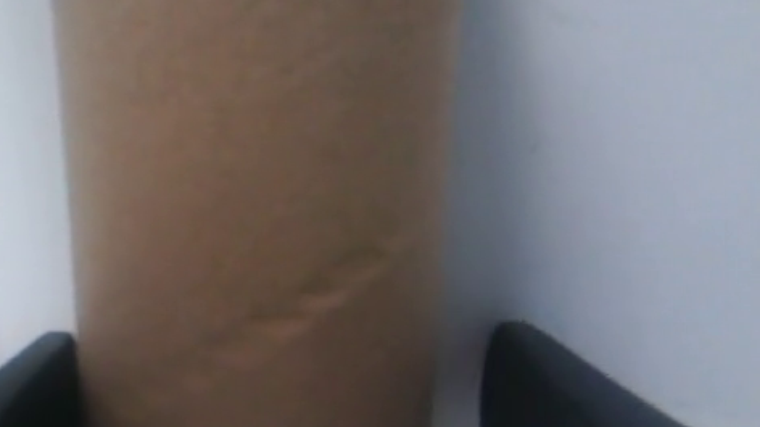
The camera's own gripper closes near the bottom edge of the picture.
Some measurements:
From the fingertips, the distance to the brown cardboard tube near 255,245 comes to 4.1 centimetres.
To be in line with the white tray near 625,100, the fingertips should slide 4.7 centimetres right.
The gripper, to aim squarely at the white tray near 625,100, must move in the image up.
